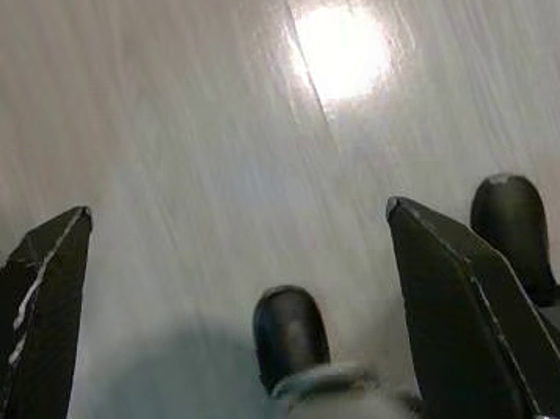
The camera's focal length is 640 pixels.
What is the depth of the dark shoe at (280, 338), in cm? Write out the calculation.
True size ≈ 6.7 cm
Edges: (257, 343), (324, 330)
Size in pixels = √((324 - 257)² + (343 - 330)²) = 68 px
Depth = focal length · true size / size in pixels = 640 · 6.7 / 68 = 63.1 cm
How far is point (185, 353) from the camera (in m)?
0.655
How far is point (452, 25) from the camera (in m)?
0.647
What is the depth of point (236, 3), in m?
0.671
